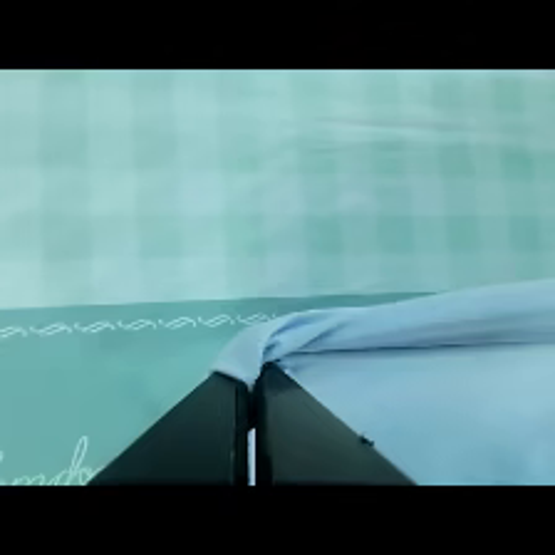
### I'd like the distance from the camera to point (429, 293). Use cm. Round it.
57 centimeters

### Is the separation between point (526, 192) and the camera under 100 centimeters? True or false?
True

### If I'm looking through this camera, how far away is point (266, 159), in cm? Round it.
55 centimeters

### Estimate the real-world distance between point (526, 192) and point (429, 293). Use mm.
163 millimeters

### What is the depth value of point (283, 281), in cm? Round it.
53 centimeters

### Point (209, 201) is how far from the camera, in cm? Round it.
53 centimeters

